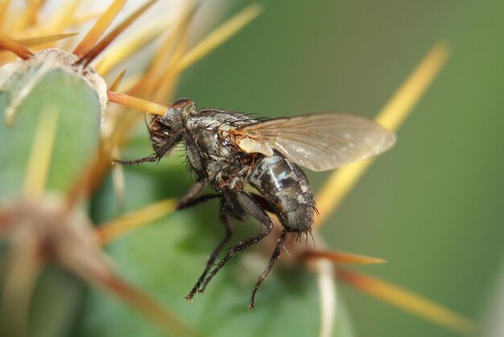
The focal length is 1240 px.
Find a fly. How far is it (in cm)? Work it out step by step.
Location: (261, 166)
Endpoints: (118, 161), (394, 142)
Size in the image = √((394 - 118)² + (161 - 142)²) = 277 px
Physical size ≈ 1.1 cm
Depth = focal length × physical size / size in the image = 1240 × 1.1 / 277 = 4.9 cm
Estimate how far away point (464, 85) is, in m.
0.06
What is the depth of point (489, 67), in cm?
6.0
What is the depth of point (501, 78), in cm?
5.9
